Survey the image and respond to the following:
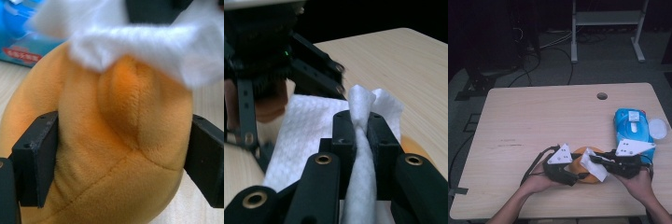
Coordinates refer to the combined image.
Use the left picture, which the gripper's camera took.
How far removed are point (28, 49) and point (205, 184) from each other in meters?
0.245

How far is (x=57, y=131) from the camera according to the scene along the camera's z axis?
8.7 centimetres

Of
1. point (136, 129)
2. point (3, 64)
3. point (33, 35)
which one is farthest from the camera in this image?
point (3, 64)

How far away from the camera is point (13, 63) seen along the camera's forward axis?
0.287 m

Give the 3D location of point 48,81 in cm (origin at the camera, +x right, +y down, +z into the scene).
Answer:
(-3.0, -1.4, 9.2)

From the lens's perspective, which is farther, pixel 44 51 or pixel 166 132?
pixel 44 51

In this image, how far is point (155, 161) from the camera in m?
0.078

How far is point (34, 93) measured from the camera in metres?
0.095

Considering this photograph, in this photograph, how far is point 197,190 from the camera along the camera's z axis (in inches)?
6.71

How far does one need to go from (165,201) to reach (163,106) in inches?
1.59

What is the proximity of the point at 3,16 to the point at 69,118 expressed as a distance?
0.239 m

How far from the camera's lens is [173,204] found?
0.534ft

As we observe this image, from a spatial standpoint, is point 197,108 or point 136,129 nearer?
point 136,129

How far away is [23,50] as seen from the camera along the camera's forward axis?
253mm

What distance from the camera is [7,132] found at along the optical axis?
94 mm

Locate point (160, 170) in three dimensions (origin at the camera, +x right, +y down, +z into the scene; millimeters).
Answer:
(18, 22, 79)

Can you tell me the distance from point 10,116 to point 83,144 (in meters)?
0.042
